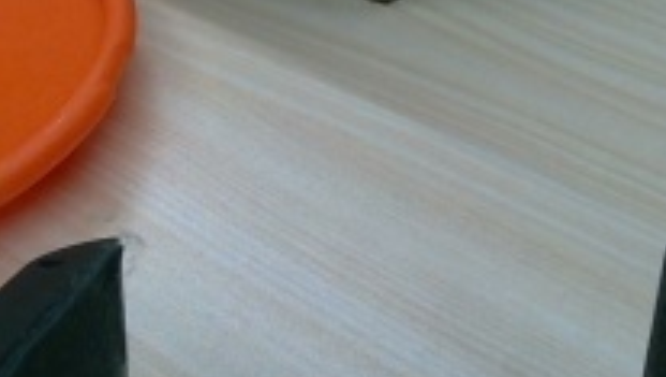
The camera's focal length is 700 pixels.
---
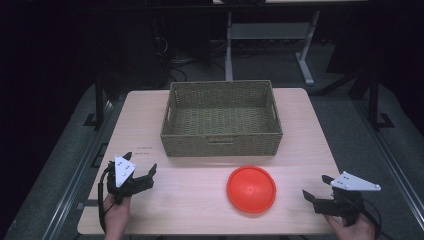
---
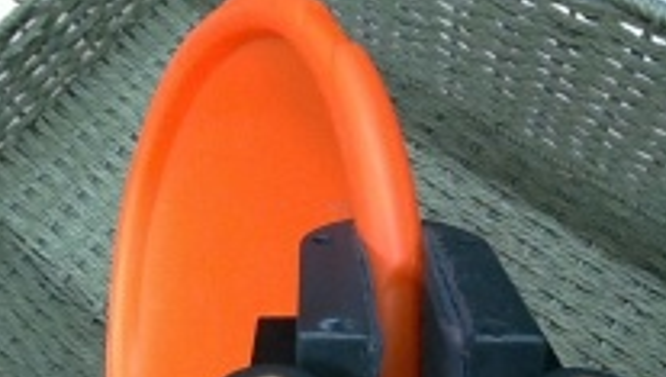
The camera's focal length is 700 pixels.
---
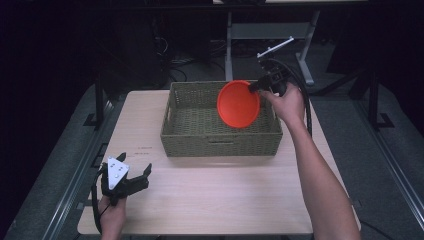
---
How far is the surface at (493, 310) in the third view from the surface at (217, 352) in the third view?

About 14 cm apart.

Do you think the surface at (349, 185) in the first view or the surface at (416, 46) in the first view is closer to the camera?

The surface at (349, 185) in the first view is nearer.

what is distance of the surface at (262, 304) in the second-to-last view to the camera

It's about 19 cm away.

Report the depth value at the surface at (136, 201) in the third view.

About 23 cm.

